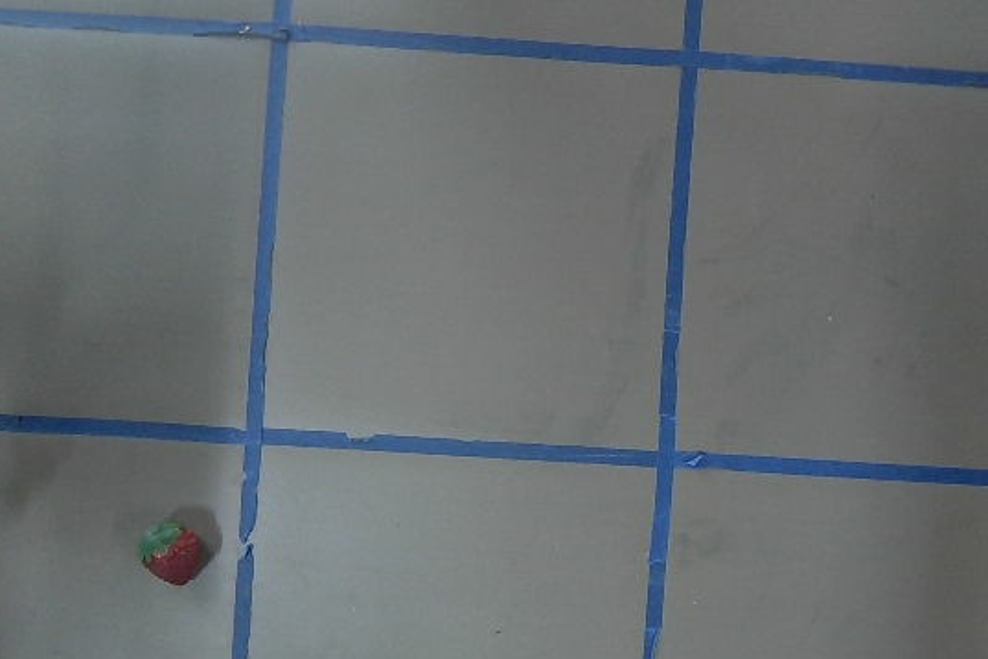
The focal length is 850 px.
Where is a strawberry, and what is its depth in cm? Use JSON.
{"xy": [173, 551], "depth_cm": 47.3}
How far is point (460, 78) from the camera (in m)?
0.506
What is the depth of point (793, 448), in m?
0.510
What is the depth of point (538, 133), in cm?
50.7
